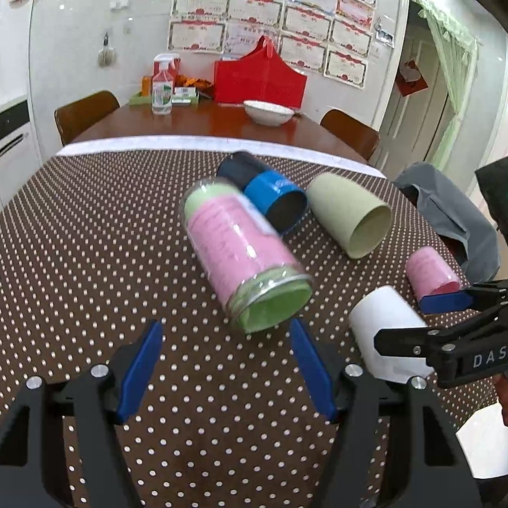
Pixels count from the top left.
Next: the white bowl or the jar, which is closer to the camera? jar
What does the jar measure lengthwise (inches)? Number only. 6
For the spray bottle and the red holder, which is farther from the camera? red holder
